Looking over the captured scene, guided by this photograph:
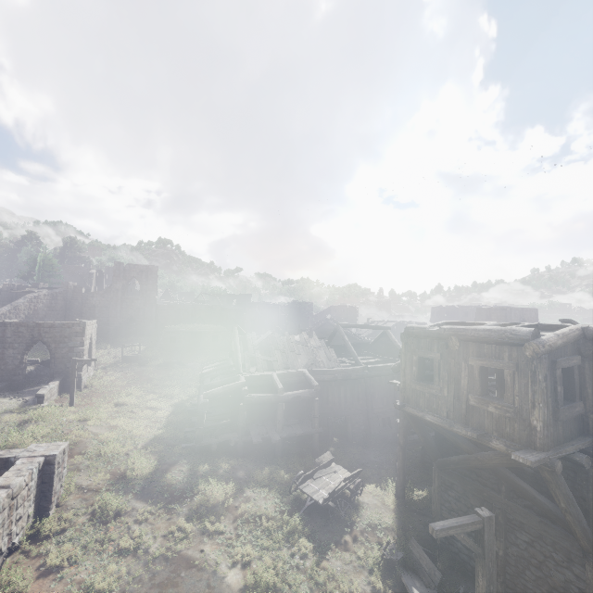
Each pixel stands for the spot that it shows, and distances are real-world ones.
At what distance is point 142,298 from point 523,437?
158 feet

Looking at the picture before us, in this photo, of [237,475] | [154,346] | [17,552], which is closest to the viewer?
[17,552]

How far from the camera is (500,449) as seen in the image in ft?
26.4

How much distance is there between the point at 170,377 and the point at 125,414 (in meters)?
10.3

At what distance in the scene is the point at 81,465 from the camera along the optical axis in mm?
14070

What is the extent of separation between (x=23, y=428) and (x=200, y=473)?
10447mm

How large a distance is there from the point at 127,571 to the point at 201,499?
147 inches

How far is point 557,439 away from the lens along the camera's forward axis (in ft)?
24.8

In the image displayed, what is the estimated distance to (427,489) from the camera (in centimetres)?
1575

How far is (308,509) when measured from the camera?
13.0 metres

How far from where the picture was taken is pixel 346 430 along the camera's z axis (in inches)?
907

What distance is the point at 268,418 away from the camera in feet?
65.2

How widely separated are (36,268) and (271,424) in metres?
49.5

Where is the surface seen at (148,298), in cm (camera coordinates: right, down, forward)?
(-2273, 36, 4559)

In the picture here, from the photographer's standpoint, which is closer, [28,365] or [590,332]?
[590,332]

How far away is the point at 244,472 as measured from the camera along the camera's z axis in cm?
1503

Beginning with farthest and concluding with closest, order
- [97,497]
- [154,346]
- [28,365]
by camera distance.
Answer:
[154,346]
[28,365]
[97,497]

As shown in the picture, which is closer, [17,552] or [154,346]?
[17,552]

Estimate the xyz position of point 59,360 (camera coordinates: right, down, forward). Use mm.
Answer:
(-19350, 5263, 24234)

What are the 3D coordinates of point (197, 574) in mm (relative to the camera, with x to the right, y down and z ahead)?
(-3190, 8972, 9586)

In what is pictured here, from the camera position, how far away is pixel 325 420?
20.9 meters

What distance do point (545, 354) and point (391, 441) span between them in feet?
55.4

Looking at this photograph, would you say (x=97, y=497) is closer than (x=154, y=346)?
Yes
